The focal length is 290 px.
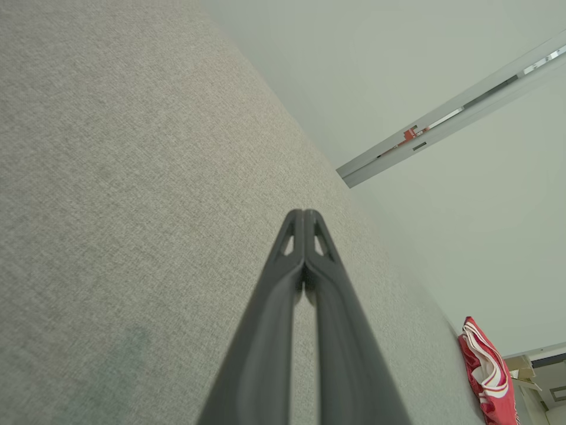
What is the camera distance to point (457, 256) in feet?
2.887

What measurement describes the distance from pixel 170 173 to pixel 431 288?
3.333ft

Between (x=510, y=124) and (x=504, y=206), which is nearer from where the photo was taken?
(x=510, y=124)

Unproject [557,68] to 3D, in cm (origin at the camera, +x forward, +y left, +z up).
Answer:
(55.6, -59.1, 31.0)

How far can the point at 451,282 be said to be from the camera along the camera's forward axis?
94.4 centimetres

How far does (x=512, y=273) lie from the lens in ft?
2.855

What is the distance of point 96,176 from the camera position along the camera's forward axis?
0.166 metres

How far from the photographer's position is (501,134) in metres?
0.660

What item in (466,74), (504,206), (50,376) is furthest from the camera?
(504,206)

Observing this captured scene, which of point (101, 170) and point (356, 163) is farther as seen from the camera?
point (356, 163)

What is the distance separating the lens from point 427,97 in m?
0.654

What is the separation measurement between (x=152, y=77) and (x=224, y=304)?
191mm

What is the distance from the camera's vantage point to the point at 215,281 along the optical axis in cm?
19.6

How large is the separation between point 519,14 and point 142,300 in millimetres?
804

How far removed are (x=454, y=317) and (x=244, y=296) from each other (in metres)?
1.101

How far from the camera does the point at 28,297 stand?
0.415 feet

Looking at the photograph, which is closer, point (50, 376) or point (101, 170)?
point (50, 376)

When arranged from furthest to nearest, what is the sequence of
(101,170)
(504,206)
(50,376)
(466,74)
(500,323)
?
(500,323)
(504,206)
(466,74)
(101,170)
(50,376)

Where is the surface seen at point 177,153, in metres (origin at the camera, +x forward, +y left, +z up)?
(0.216, 0.079, 0.045)

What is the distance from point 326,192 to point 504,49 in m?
0.554

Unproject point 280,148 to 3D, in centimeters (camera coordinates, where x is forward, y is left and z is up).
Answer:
(34.0, 0.3, 7.7)

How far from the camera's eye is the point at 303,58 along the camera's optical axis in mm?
672

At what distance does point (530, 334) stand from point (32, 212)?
1.413m
